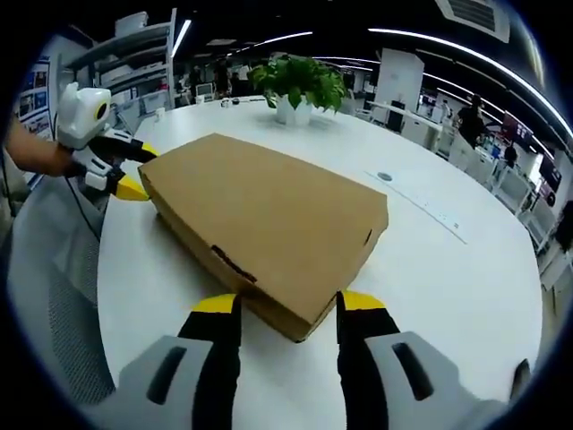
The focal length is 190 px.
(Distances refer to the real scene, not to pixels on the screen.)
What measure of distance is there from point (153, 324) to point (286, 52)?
7315 mm

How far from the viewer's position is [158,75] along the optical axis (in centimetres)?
161.5

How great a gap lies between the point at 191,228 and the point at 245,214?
1.71 inches

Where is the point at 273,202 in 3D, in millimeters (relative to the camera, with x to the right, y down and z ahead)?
(-11, -8, 152)

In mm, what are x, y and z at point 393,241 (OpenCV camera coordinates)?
(161, 45, 253)

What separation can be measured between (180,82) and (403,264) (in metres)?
6.732

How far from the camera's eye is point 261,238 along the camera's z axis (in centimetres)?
12.3

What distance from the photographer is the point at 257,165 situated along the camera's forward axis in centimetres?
19.9

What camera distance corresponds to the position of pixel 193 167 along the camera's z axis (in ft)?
0.646

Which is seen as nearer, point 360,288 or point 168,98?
point 360,288

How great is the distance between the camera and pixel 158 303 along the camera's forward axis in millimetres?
158

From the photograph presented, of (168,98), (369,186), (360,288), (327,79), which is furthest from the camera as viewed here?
(168,98)

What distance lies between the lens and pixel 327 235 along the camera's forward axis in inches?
5.02

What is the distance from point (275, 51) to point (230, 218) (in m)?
7.214

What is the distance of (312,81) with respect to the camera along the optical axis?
0.532 metres

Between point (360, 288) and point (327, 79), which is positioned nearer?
point (360, 288)

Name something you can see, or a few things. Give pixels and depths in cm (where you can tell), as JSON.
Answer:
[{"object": "box", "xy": [269, 215], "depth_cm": 14.0}, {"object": "grey chair", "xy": [63, 296]}, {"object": "potted green plant", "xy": [300, 85], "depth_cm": 53.8}, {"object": "small round inset", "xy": [384, 176], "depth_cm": 41.1}, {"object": "thin white strip", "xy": [430, 210], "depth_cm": 31.9}]

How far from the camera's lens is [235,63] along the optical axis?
477.9 centimetres
